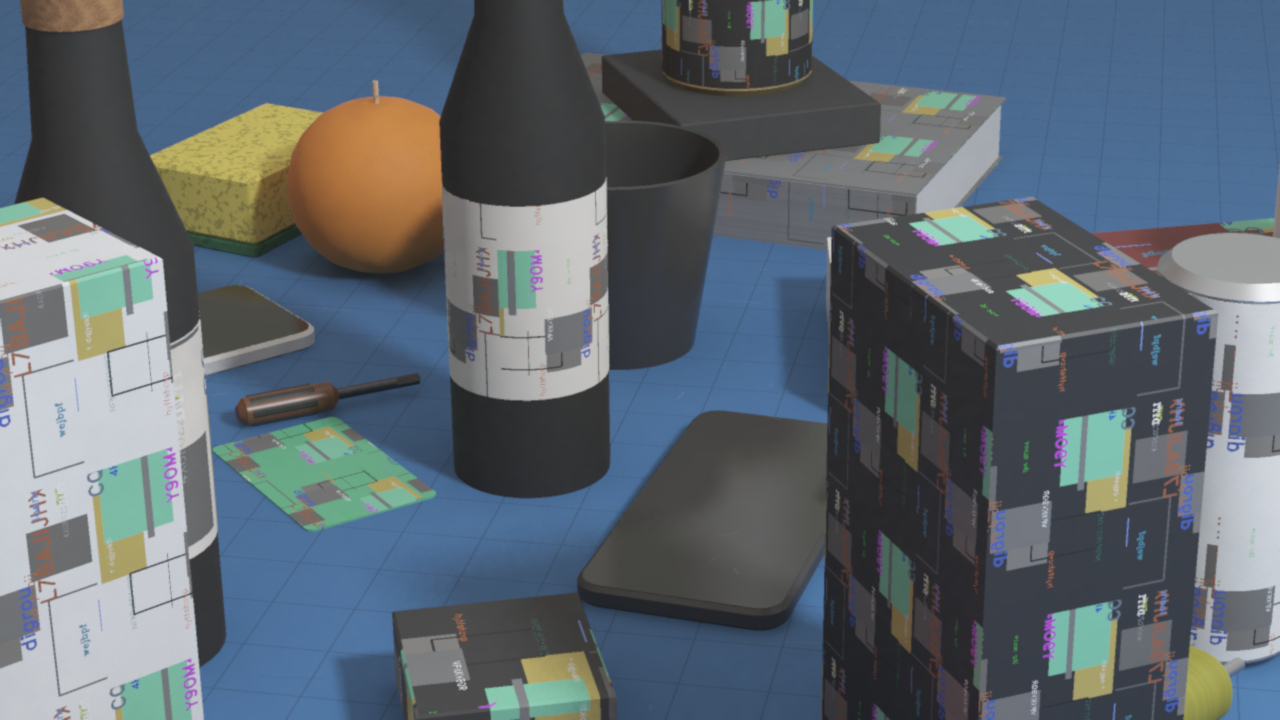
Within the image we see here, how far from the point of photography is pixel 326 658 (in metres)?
0.83

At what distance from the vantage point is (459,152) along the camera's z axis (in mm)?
898

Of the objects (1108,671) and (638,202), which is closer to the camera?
(1108,671)

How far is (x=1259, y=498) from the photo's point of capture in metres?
0.79

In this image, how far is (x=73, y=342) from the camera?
675mm

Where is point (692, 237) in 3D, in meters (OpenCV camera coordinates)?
(0.021, -0.050, 1.033)

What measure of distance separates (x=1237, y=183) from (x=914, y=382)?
0.63 metres

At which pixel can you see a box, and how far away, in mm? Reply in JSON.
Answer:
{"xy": [501, 662], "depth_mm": 777}

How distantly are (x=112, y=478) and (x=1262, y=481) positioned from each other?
35.3 centimetres

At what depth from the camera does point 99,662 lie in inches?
28.02

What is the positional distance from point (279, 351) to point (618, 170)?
0.540 ft

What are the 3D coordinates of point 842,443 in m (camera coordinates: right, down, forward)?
(0.058, 0.024, 0.730)

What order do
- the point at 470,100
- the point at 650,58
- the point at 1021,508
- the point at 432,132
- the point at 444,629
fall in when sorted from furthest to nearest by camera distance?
the point at 650,58
the point at 432,132
the point at 470,100
the point at 444,629
the point at 1021,508

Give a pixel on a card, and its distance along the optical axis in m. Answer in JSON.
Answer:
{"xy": [323, 473], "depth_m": 0.961}

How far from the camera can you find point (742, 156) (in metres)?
1.20

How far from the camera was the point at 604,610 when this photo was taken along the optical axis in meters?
0.86

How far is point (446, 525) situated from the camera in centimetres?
92.1

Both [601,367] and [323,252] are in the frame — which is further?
[323,252]

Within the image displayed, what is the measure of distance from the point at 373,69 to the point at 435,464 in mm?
536
